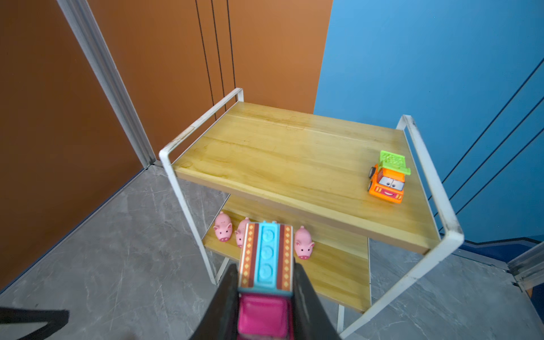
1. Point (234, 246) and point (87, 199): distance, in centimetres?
~56.0cm
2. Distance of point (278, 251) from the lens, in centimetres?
~8.8cm
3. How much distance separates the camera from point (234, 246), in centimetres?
~34.5cm
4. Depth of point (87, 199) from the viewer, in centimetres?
~59.7cm
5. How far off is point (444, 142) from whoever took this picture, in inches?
~15.7in
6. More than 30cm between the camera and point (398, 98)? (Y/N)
Y
